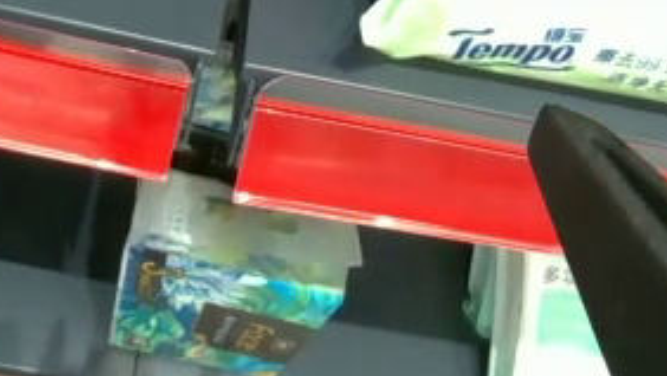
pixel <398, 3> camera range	0.255m
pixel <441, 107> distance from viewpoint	0.279m
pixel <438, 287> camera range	0.735m
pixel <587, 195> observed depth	0.114m
